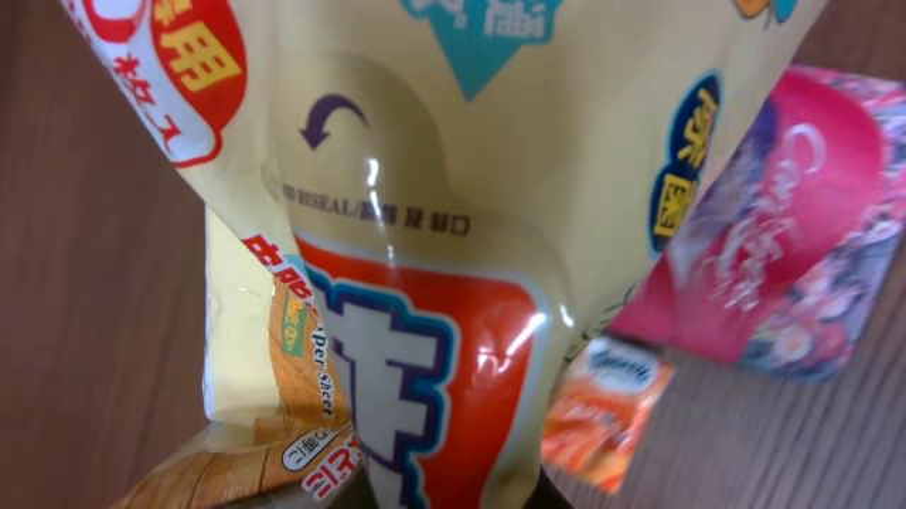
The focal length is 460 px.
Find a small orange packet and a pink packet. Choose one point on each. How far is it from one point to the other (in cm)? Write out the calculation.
Small orange packet: at (602, 410), depth ≈ 22.9 cm
Pink packet: at (793, 241), depth ≈ 19.5 cm
Offset across the image ≈ 11.0 cm
Depth offset = 22.9 - 19.5 = 3.4 cm
Straight-line distance = √(offset across the image² + depth offset²) = √(11.0² + 3.4²) = 11.5 cm
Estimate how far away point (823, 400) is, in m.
0.239
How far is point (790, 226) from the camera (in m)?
0.194
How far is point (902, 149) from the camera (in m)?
0.192
